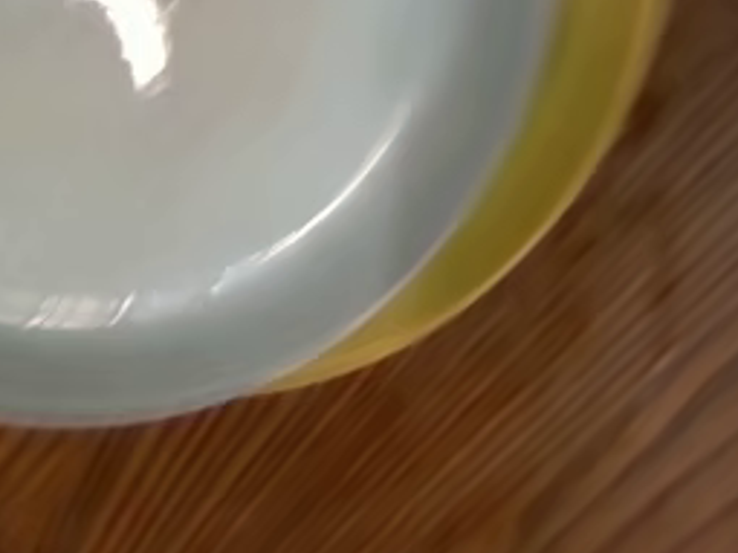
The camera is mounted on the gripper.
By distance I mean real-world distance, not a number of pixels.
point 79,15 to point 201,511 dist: 133 mm
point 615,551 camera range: 231 mm
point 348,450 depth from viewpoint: 231 mm
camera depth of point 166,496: 250 mm
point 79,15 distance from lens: 188 mm
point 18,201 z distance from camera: 212 mm
